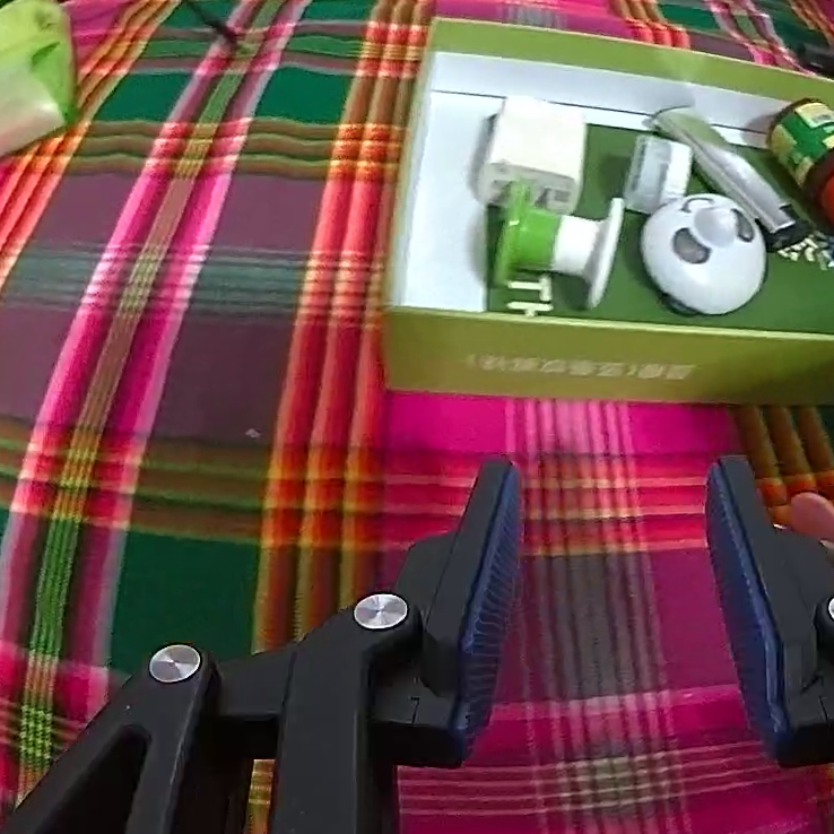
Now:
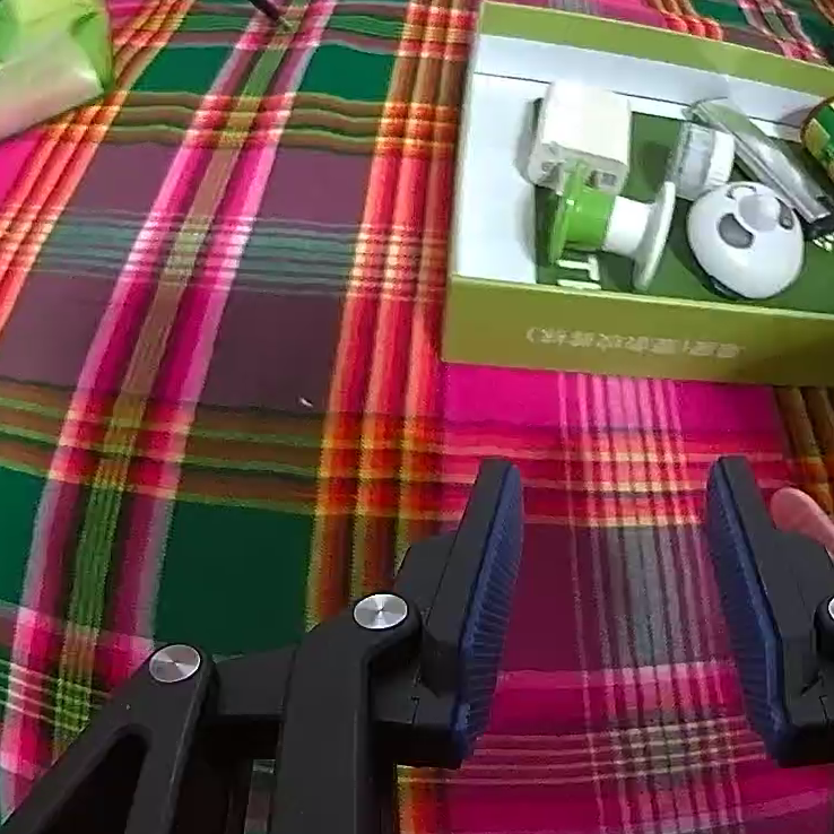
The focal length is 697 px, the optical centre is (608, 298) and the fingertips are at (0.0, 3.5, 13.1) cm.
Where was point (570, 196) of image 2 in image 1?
[515, 215]
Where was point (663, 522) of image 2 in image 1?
[614, 549]
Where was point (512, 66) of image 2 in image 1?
[467, 82]
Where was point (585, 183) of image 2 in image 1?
[535, 202]
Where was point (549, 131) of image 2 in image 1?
[499, 149]
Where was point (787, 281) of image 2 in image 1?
[747, 296]
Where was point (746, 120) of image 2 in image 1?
[710, 128]
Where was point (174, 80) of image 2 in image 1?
[134, 109]
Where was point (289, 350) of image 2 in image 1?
[239, 380]
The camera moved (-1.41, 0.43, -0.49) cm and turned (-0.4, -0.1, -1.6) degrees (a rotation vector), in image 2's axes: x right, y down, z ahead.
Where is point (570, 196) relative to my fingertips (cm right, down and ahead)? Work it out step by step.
In image 1: (515, 215)
Lens distortion: small
Corrected for the turn = (515, 215) rotated by (0.4, 0.1, 1.6) degrees = (519, 208)
Shift in x = 519 − 570 = -51 px
Pixels from centre = 519 − 608 = -89 px
Depth = (focal length × move right − pixels from centre × move ahead) ÷ shift = (697 × (-1.41) − (-89) × (-0.49)) ÷ (-51) = (-982.77 − 43.61) ÷ (-51) = -1026.38 ÷ (-51) = 20.1 cm
Right of the camera = (x − centre x) × depth ÷ focal length = (570 − 608) × 20.1 ÷ 697 = -1.1 cm
Down from the camera = (y − centre y) × depth ÷ focal length = (196 − 298) × 20.1 ÷ 697 = -2.9 cm
From the fingertips = (right, down, depth) − fingertips = (-1.1, -2.9, 20.1) − (0.0, 3.5, 13.1) = (-1.1, -6.4, 7.0) cm
Would the fingertips close on that exact spot? no
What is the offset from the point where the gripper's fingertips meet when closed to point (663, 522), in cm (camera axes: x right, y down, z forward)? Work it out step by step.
In image 1: (614, 549)
Lens distortion: small
Corrected for the turn = (614, 549) rotated by (0.4, 0.1, 1.6) degrees = (608, 544)
Shift in x = 608 − 663 = -55 px
Pixels from centre = 608 − 608 = 0 px
Depth = (focal length × move right − pixels from centre × move ahead) ÷ shift = (697 × (-1.41) − 0 × (-0.49)) ÷ (-55) = (-982.77 − 0) ÷ (-55) = -982.77 ÷ (-55) = 17.9 cm
Right of the camera ≈ 1.5 cm
Down from the camera ≈ 6.0 cm
From the fingertips = (right, down, depth) − fingertips = (1.5, 6.0, 17.9) − (0.0, 3.5, 13.1) = (1.5, 2.5, 4.8) cm
Would the fingertips close on that exact spot? no
